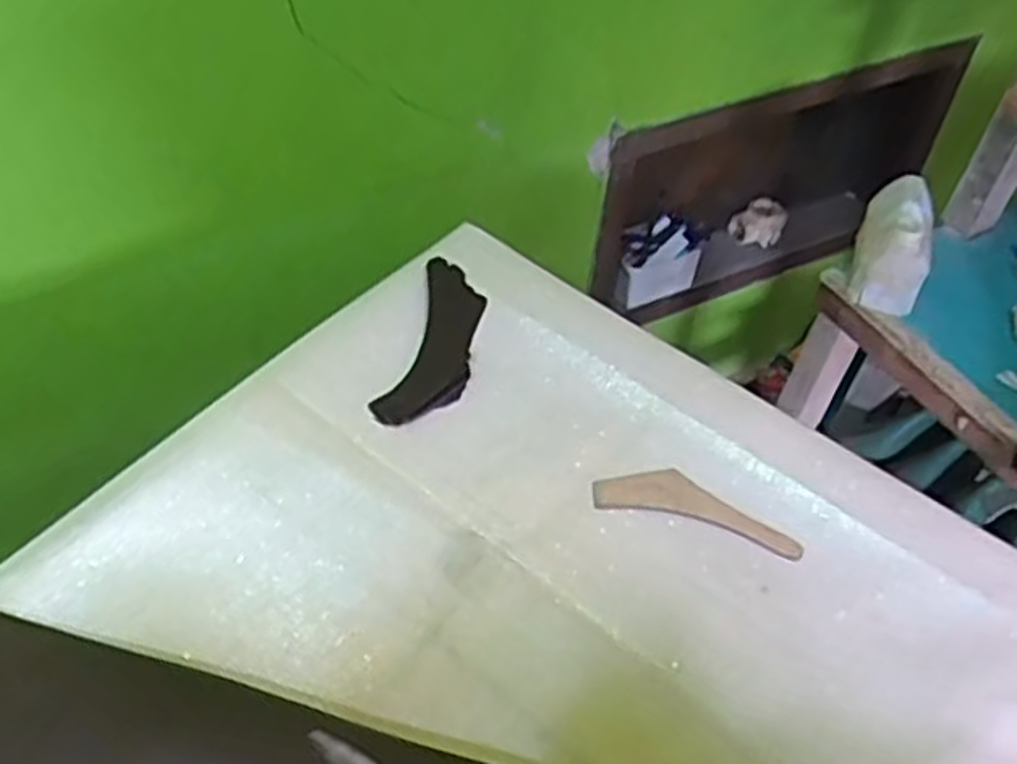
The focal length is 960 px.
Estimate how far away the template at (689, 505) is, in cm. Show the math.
Edge pixels: (592, 488), (801, 545)
Physical size ≈ 15.8 cm
Size in the image = √((801 − 592)² + (545 − 488)²) = 217 px
Distance = focal length × physical size / size in the image = 960 × 15.8 / 217 = 69.9 cm
